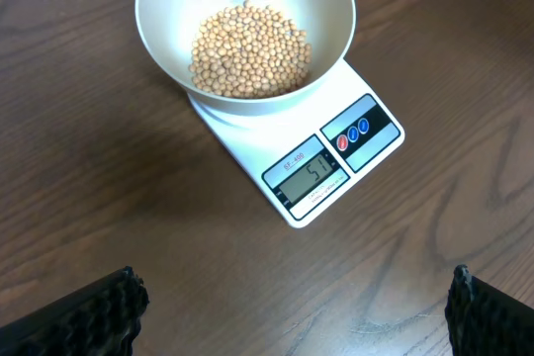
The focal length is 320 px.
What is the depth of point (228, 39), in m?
0.301
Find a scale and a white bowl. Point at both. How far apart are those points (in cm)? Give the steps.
Scale: pixel (309, 148), depth ≈ 30.5 cm
White bowl: pixel (168, 18), depth ≈ 26.6 cm
Offset across the image ≈ 15.9 cm
Depth offset = 30.5 − 26.6 = 3.9 cm
Distance = √(offset across the image² + depth offset²) = √(15.9² + 3.9²) = 16.4 cm
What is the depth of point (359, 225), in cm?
30.8
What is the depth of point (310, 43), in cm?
30.6
